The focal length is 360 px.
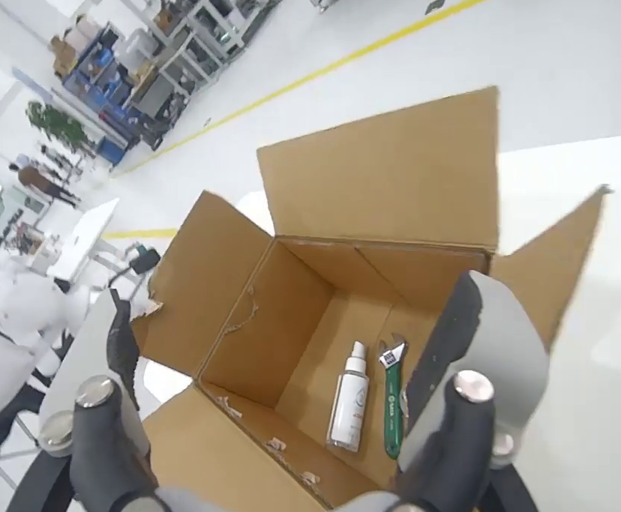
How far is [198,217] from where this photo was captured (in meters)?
0.452

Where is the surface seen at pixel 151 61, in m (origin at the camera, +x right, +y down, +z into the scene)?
(-2.152, -2.619, 4.826)

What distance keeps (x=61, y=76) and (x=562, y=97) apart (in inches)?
239.02

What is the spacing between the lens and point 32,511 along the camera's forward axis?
2.45 inches

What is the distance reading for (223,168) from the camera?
296.2cm

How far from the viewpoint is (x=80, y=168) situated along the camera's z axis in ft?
19.535

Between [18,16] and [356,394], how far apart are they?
6784 millimetres

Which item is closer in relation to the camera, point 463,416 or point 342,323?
point 463,416

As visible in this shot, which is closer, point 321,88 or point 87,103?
point 321,88

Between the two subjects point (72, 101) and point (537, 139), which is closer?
point (537, 139)

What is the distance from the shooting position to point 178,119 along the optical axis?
4856 millimetres

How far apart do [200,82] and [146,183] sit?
1833mm

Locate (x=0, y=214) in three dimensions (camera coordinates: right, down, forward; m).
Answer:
(-5.326, -0.740, 5.731)

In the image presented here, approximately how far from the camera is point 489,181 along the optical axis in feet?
0.928

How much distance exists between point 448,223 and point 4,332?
0.538 metres

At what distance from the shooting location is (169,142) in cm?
443.2

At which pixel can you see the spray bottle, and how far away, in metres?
(350,396), 0.443 metres

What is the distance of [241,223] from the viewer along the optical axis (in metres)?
0.482
